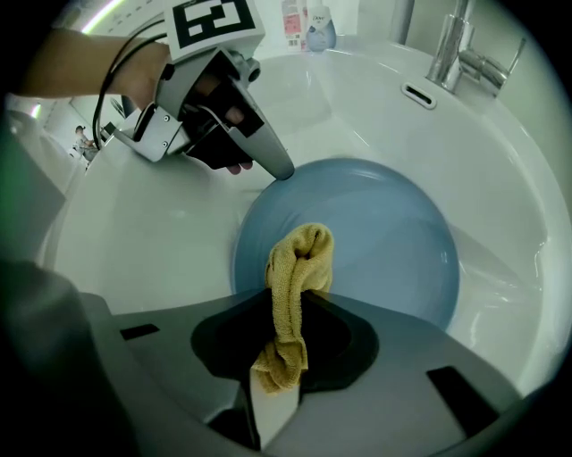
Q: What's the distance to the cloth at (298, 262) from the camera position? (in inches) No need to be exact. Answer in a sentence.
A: The cloth at (298, 262) sits 4 inches from the camera.
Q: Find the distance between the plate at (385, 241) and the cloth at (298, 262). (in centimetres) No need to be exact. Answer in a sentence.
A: Going straight from the plate at (385, 241) to the cloth at (298, 262) covers 11 centimetres.
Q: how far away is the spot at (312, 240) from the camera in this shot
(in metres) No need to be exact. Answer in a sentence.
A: The spot at (312, 240) appears at a camera distance of 0.10 metres.
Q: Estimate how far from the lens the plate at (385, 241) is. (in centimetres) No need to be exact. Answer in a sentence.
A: The distance from the camera to the plate at (385, 241) is 13 centimetres.
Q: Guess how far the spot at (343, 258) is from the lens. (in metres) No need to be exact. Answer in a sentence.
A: The camera sees the spot at (343, 258) at a depth of 0.13 metres.
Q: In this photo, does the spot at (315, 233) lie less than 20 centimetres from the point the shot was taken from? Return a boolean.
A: true
